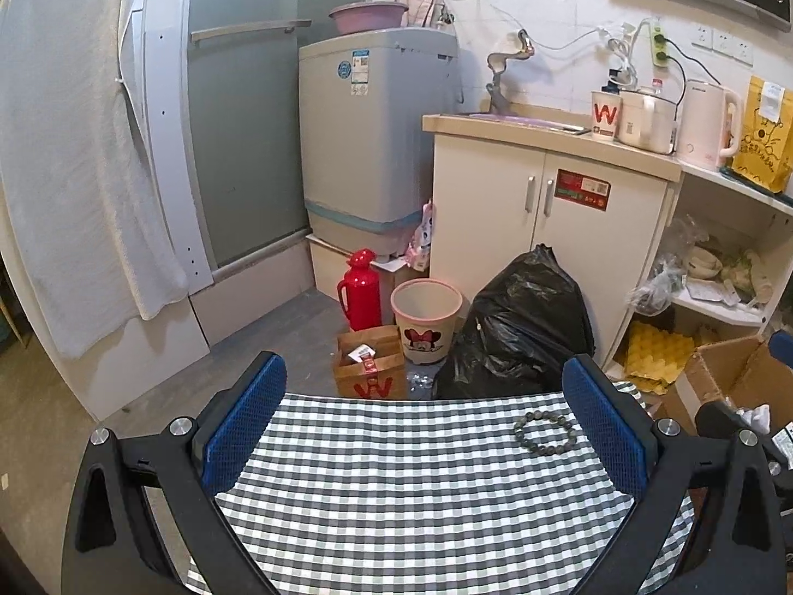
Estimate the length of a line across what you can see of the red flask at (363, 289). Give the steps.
Actual size ≈ 15.4 cm
Edge pixels: (336, 292), (380, 288)
Size in the image = sqrt((380 - 336)^2 + (292 - 288)^2) = 44 px
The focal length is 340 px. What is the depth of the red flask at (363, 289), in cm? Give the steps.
Depth = focal length * actual size / size in the image = 340 * 15.4 / 44 = 119.0 cm
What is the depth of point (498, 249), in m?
1.027
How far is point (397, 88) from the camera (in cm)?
93.9
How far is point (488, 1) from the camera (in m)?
1.052
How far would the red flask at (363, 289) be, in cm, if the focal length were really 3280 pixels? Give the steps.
Depth = focal length * actual size / size in the image = 3280 * 15.4 / 44 = 1148.0 cm
